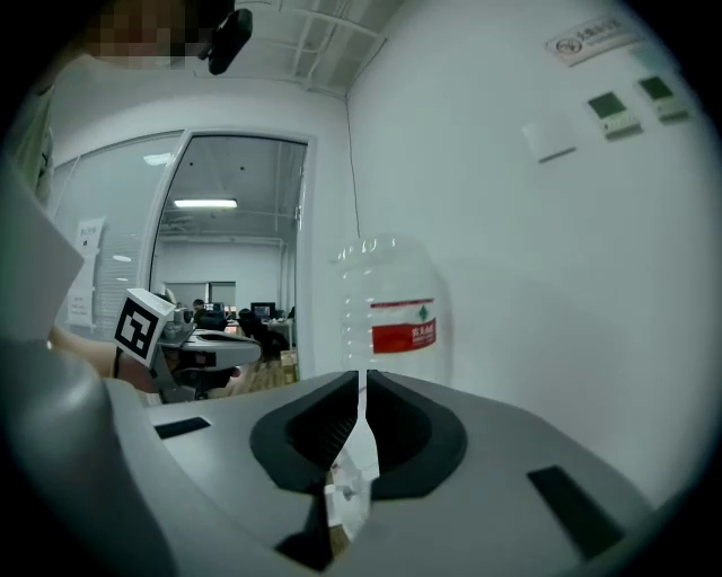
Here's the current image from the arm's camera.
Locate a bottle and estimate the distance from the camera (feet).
x=389, y=322, 1.1 ft
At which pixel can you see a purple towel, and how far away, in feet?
no purple towel in this image
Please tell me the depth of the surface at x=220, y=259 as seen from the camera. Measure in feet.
~12.1 ft
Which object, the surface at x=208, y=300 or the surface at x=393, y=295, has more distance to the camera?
the surface at x=208, y=300
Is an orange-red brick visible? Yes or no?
no
